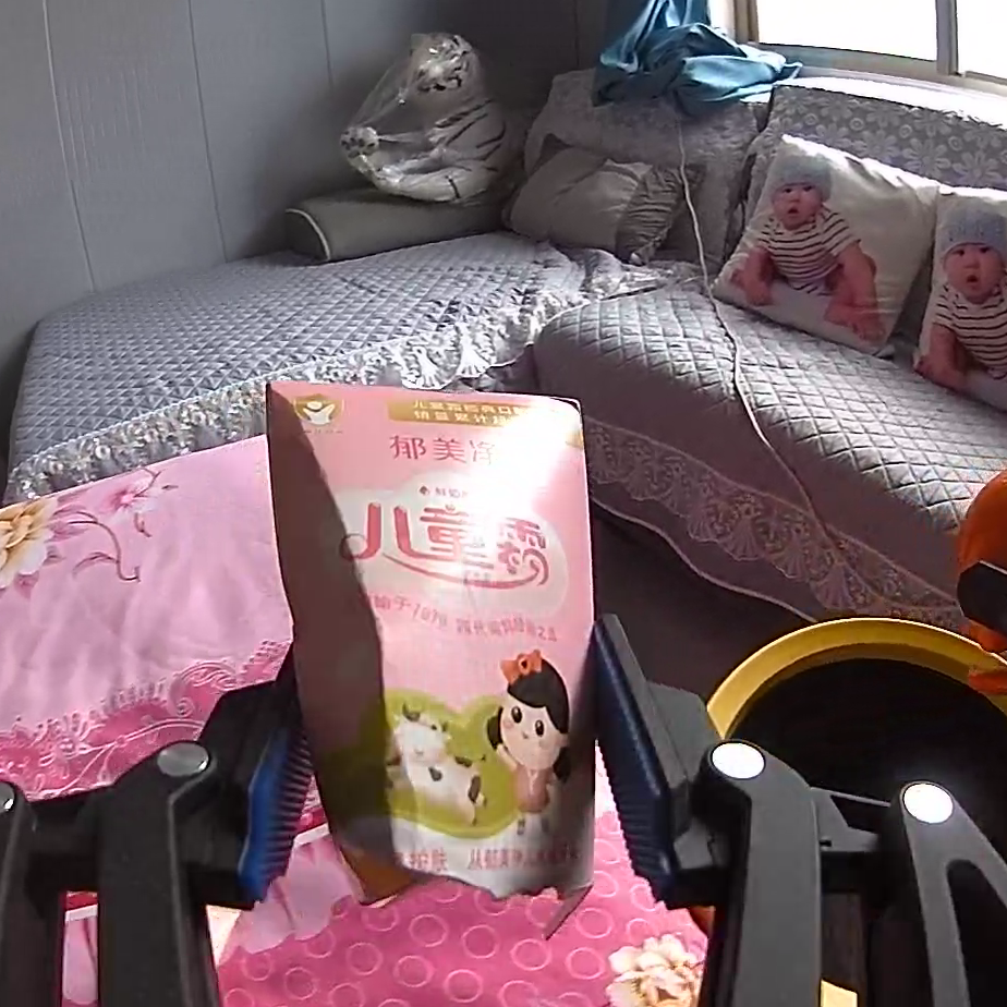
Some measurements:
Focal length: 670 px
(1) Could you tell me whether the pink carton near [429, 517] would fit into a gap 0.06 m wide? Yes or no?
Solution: yes
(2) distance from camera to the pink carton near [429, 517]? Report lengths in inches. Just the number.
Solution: 3.9
